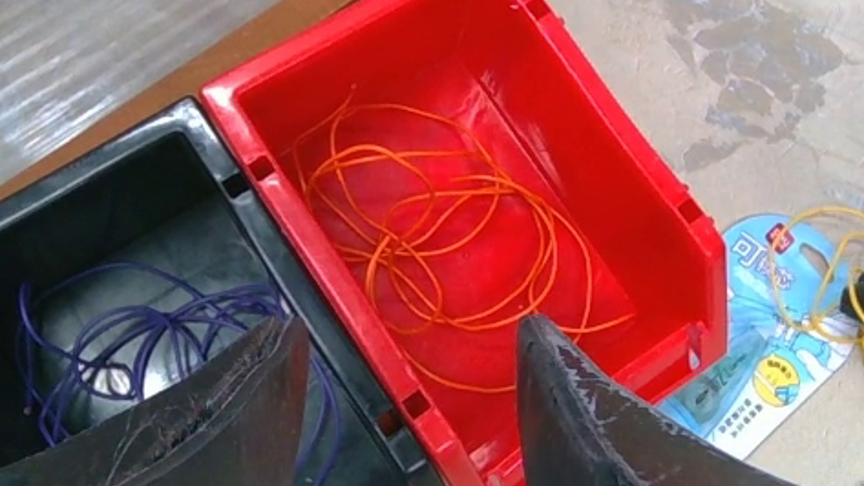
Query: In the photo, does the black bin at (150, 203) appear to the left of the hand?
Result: yes
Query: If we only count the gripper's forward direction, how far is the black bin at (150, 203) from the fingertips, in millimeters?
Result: 114 millimeters
